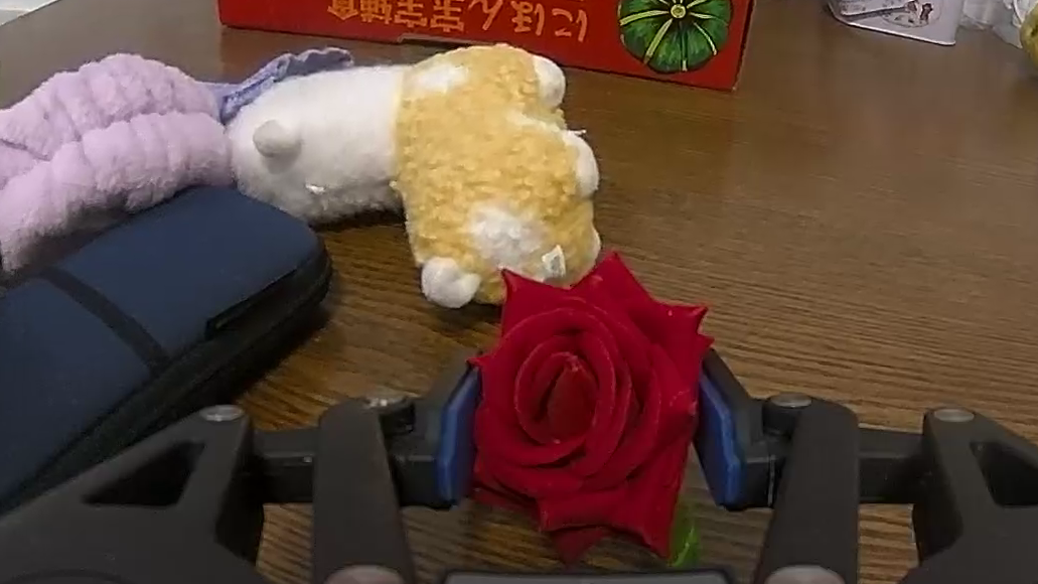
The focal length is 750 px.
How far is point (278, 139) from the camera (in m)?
0.22
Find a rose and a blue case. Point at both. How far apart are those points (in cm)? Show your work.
Rose: at (588, 379), depth: about 11.8 cm
Blue case: at (152, 324), depth: about 15.7 cm
Gap across the image: about 10.5 cm
Depth gap = 15.7 - 11.8 = 3.9 cm
Total distance = sqrt(gap across the image^2 + depth gap^2) = sqrt(10.5^2 + 3.9^2) = 11.2 cm
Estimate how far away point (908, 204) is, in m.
0.30
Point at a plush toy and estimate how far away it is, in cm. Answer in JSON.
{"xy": [460, 138], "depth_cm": 21.3}
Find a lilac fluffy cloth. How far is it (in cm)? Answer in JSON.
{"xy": [119, 133], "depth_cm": 19.3}
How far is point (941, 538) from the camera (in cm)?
6.8
